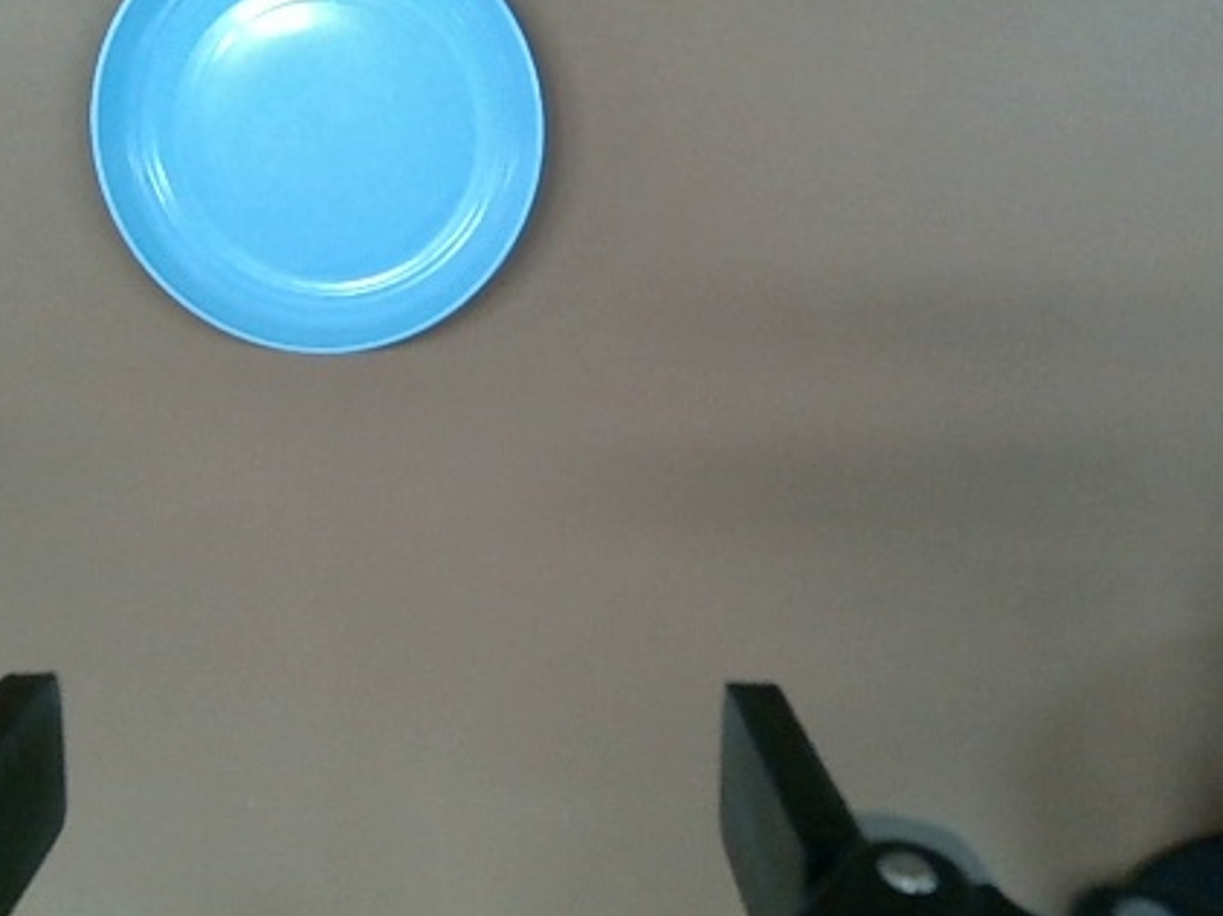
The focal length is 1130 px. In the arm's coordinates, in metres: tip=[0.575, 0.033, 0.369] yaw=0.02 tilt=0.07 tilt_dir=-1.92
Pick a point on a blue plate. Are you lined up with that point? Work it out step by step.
Blue plate: at (317, 128)
Spot straight below the gripper: (465, 289)
Gap right in the picture ~ -0.067 m
Gap up in the picture ~ 0.072 m
Picture right, in the arm's axes = (cos(yaw), sin(yaw)) = (cos(0.02), sin(0.02)) = (1.000, 0.020)
Picture up, in the arm's axes = (-sin(yaw), cos(yaw)) = (-0.020, 1.000)
Move = gap right * picture right + gap up * picture up = -0.067 * (1.000, 0.020) + 0.072 * (-0.020, 1.000) = (-0.068, 0.071) m
New position = tip + move = (0.575, 0.033) + (-0.068, 0.071) = (0.507, 0.104) m
Length of the move = sqrt((-0.068)**2 + 0.071**2) = 0.098 m
Lined up (within 0.02 m)? 0.098 >= 0.02, so no
